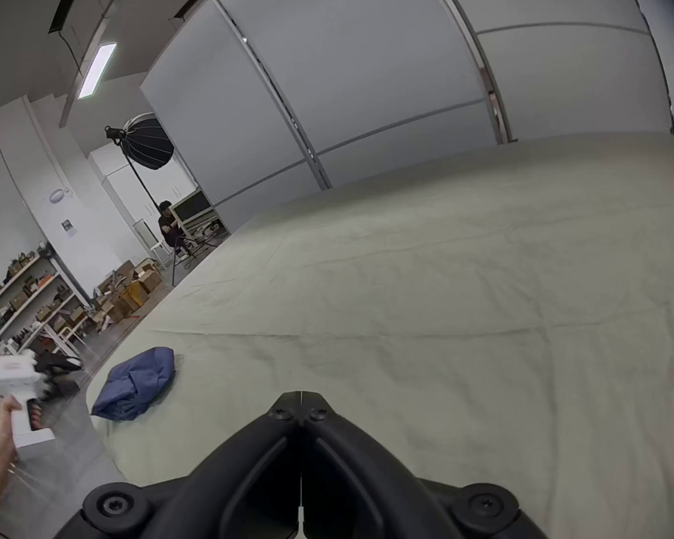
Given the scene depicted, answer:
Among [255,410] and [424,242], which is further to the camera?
[424,242]

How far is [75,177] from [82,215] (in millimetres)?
1053

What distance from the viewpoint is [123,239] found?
4.505 m

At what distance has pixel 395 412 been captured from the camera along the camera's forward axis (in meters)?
0.260

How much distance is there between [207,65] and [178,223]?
337.7 centimetres

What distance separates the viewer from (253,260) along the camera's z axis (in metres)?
0.796

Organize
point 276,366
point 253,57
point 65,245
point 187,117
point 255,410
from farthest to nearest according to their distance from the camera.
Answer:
point 65,245 → point 187,117 → point 253,57 → point 276,366 → point 255,410

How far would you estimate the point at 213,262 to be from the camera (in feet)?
3.172

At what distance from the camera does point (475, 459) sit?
185mm

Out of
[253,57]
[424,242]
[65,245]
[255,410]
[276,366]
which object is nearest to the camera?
[255,410]

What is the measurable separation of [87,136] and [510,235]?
7903mm

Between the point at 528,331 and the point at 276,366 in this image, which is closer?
the point at 528,331

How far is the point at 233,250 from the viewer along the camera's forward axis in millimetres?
987

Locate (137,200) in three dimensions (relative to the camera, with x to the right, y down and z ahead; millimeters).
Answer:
(-4257, -1592, 4636)

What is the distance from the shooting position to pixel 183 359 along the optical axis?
1.645ft

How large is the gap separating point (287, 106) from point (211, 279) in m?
1.067

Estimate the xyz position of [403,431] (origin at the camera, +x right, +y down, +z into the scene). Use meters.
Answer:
(0.073, 0.163, 0.239)

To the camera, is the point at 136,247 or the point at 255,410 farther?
the point at 136,247

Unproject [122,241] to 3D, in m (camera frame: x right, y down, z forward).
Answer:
(-4.532, -0.677, 4.488)

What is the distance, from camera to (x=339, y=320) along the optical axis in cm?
41.8

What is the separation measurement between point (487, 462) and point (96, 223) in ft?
21.430

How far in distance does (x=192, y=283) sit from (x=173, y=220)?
3.932 metres

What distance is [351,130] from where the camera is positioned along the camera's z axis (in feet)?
4.274
